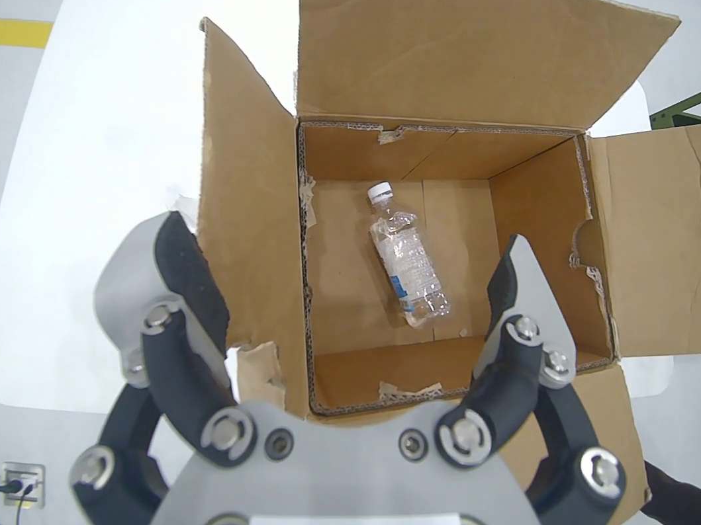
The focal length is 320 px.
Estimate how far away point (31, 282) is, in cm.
33.1
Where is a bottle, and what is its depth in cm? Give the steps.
Location: (408, 267)
Endpoints: (378, 183), (429, 320)
Span in the image = sqrt((429 - 378)**2 + (320 - 183)**2) = 146 px
True span ~ 18.0 cm
Depth = focal length * true span / span in the image = 320 * 18.0 / 146 = 39.5 cm
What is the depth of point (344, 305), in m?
0.40
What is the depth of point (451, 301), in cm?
42.7
